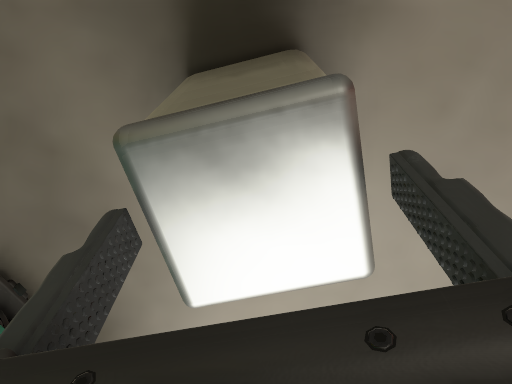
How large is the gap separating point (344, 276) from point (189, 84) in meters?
0.13

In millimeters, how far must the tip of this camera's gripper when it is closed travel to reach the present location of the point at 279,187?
17

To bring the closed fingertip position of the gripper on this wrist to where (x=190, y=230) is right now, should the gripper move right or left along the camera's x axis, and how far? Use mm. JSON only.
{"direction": "left", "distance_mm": 28}

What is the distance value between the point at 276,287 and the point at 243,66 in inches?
4.96

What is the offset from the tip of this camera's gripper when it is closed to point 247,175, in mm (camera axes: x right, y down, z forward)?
(-4, -10, -16)

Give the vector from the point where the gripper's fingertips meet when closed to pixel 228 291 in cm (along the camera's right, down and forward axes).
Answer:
(-1.3, 4.1, 1.1)

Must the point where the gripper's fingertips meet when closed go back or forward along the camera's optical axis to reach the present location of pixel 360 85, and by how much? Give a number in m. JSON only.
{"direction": "forward", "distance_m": 0.096}

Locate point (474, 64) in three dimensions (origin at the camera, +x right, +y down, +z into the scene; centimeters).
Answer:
(14.7, -8.6, 24.1)

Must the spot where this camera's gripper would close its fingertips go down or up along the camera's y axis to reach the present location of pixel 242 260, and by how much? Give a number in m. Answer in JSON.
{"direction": "down", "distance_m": 0.026}

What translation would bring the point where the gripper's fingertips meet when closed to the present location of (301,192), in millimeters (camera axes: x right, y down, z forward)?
(17, -4, -13)

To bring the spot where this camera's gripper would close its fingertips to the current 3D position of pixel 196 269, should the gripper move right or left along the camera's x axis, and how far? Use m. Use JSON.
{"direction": "left", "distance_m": 0.027}

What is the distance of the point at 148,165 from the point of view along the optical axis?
135 mm

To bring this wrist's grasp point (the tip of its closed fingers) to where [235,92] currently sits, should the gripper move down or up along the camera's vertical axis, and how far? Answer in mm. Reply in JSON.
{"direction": "up", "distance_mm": 45}

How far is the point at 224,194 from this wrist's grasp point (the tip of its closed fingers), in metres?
0.02

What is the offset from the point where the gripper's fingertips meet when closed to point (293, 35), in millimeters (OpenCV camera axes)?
(24, -106, 81)

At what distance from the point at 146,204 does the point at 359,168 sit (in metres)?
0.09

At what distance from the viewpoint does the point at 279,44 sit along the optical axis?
0.776 ft

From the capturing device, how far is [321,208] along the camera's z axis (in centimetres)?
14.3

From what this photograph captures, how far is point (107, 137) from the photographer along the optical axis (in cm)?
26.7

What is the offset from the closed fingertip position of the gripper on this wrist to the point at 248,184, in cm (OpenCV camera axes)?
(-0.4, -0.7, -1.4)
